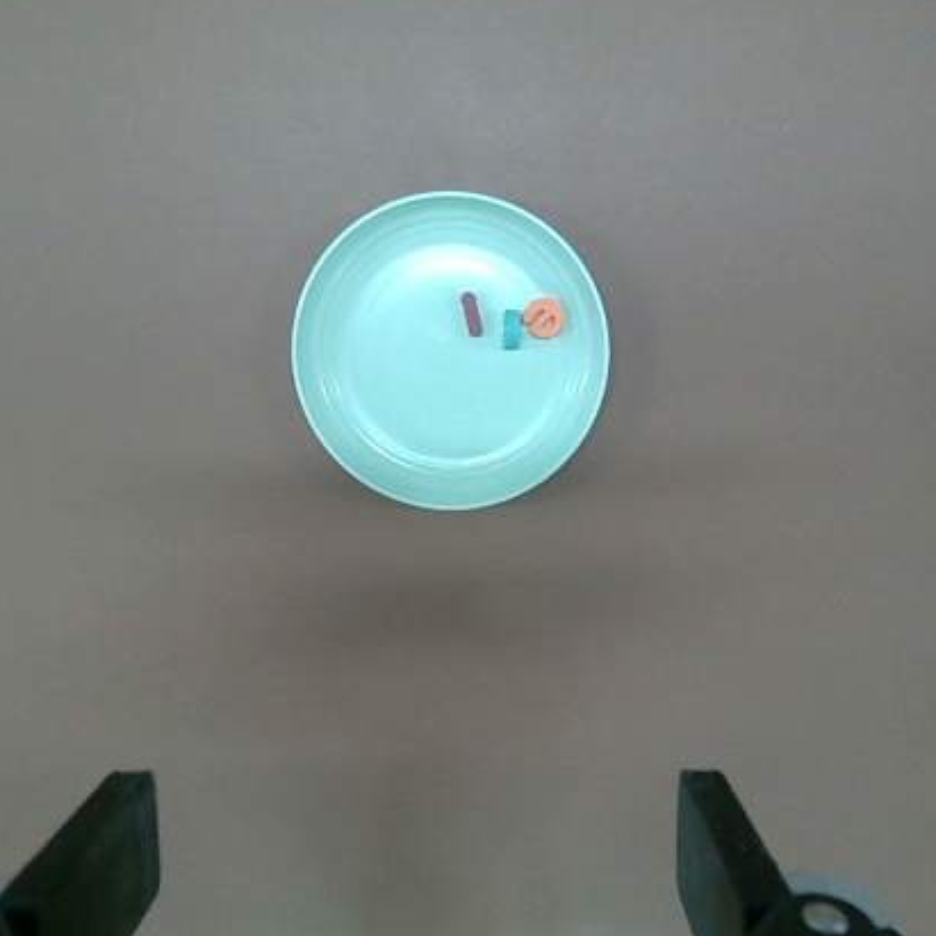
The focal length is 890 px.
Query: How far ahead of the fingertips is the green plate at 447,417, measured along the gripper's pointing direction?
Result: Along the gripper's pointing direction, the green plate at 447,417 lies ahead of the fingertips by 41.6 cm.
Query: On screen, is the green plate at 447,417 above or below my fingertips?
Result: The green plate at 447,417 appears above the fingertips in the picture.
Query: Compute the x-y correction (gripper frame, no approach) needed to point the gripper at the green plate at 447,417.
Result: To center the green plate at 447,417 on the tool axis, the gripper moves 0.9 cm to the left and 5.1 cm up.
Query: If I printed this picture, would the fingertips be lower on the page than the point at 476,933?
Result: No.
